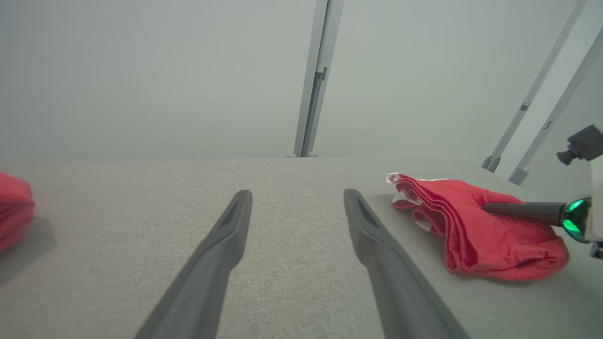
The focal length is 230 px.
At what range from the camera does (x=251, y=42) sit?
54.0cm

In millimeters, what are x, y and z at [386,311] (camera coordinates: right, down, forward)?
(24, 37, 65)

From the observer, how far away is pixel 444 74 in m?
0.78

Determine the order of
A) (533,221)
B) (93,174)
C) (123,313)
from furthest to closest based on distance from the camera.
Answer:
(93,174) > (533,221) > (123,313)

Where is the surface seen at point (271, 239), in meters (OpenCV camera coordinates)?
(-0.030, 0.058, 0.230)

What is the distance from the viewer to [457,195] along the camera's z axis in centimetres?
30.2

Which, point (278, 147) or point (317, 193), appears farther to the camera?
point (278, 147)

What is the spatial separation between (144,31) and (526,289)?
0.73 meters

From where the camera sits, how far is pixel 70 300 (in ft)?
0.51

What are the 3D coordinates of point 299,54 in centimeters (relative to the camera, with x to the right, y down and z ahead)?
(-0.5, -32.8, 59.4)

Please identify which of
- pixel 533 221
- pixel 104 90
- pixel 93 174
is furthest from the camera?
pixel 104 90

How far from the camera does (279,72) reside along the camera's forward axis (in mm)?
599

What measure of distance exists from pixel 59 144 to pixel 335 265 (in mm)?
673

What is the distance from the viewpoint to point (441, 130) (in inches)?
35.93

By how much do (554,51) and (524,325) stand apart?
1.24 m

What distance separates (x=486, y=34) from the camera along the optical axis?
74.4cm

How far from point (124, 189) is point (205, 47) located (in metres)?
0.40

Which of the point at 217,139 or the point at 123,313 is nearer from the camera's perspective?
the point at 123,313

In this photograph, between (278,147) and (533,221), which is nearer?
(533,221)

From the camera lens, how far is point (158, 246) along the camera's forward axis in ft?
0.67

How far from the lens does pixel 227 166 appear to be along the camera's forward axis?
36.2 centimetres

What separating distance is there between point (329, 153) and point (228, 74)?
1.323ft

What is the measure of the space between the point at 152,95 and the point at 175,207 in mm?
411
